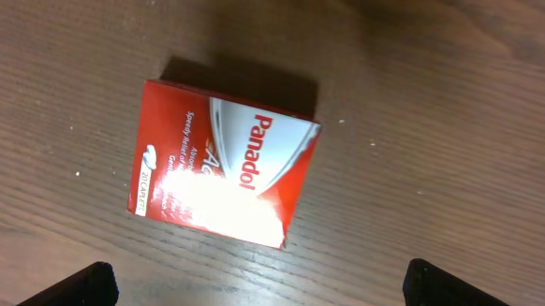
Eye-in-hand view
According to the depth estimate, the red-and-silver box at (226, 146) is 144 mm from the camera.
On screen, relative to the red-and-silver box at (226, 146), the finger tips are lower.
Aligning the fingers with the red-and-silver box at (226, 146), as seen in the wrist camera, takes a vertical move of 18 mm up.
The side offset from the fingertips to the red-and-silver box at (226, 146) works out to 12 mm left.
